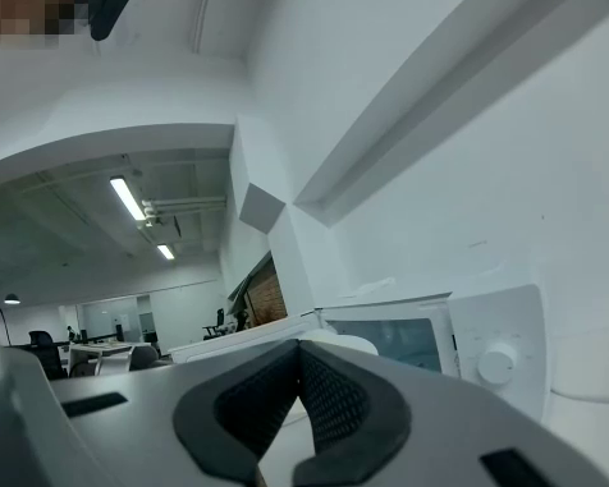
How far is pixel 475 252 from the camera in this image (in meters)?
0.416

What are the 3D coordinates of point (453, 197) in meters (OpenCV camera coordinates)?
(0.411, -0.129, 0.451)

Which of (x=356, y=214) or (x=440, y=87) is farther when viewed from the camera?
(x=356, y=214)

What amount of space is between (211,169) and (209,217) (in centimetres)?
150.5

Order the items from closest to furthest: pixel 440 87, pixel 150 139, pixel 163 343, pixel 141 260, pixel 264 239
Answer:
pixel 440 87 < pixel 150 139 < pixel 264 239 < pixel 163 343 < pixel 141 260

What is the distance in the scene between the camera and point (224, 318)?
177.59 inches

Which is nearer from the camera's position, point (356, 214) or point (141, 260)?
point (356, 214)

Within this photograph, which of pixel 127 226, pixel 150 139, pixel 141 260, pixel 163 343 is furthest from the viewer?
pixel 141 260

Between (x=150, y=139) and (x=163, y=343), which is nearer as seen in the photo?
(x=150, y=139)

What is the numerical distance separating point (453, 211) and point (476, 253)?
0.429 feet

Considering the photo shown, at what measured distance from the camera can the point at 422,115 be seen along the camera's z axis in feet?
1.552

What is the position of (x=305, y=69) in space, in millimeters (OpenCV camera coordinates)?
(4, -754, 673)

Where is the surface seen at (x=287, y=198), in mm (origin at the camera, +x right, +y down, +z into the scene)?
(-86, -224, 947)

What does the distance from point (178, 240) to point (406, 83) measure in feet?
16.212

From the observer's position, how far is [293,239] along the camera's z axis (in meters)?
0.921

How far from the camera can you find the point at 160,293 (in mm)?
4097

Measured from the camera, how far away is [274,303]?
7.037 ft

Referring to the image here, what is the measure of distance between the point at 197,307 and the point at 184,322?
0.501m

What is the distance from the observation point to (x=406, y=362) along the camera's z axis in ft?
1.405

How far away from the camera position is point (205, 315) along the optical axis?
4.347m

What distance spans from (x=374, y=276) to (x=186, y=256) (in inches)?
203.93

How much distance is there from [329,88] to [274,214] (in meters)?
0.662

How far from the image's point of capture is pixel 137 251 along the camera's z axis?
13.635ft
